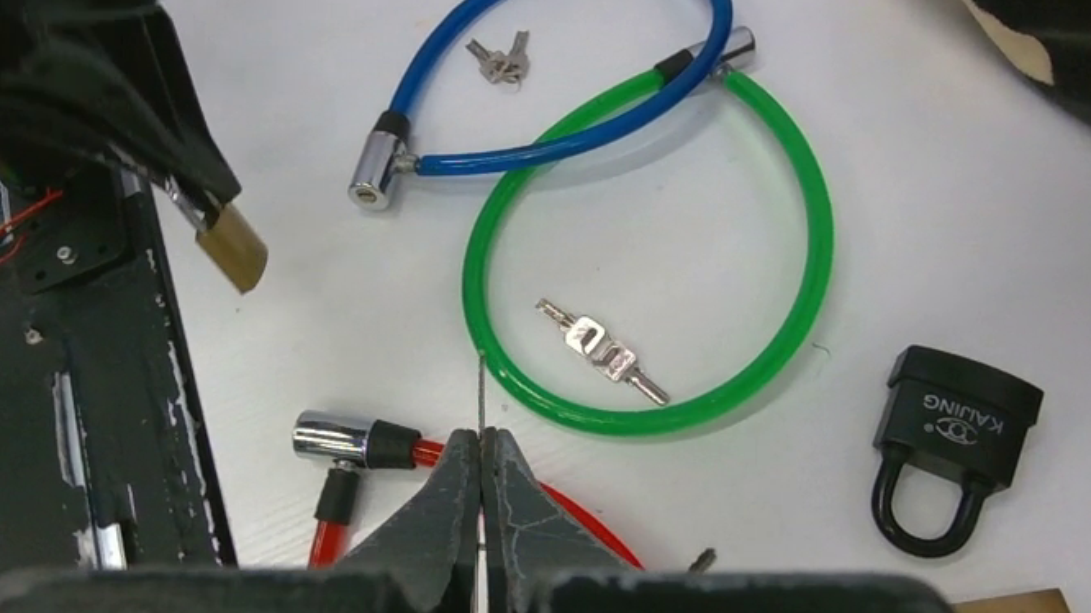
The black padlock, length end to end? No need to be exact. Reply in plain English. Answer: I make the black padlock about 9cm.
